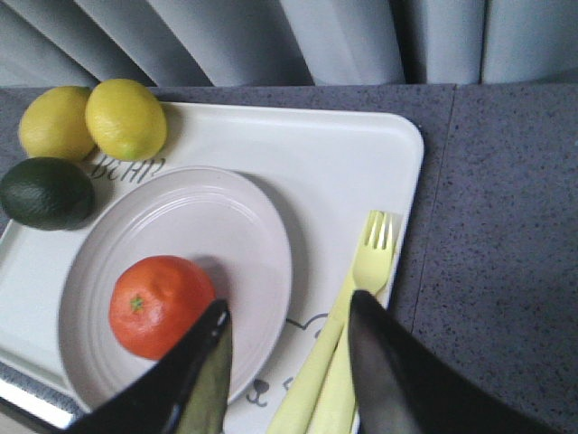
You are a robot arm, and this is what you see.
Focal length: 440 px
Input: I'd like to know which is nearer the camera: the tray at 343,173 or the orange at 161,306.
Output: The orange.
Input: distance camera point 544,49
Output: ~11.6 inches.
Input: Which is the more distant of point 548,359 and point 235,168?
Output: Point 235,168.
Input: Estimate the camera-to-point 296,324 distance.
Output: ~11.7 inches.
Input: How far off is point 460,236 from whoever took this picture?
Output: ~11.2 inches.
